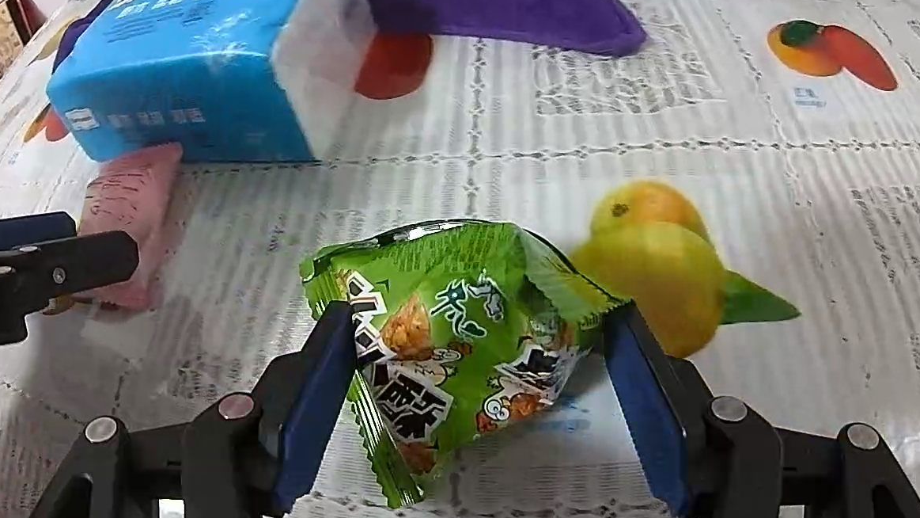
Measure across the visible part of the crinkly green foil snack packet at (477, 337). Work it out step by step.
Actual size ≈ 5.2 cm
Opposite edges: (432, 220), (511, 424)
Size in pixels = √((511 − 432)² + (424 − 220)²) = 219 px
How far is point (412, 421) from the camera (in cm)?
10.2
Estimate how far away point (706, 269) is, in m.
0.141
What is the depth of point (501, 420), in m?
0.103
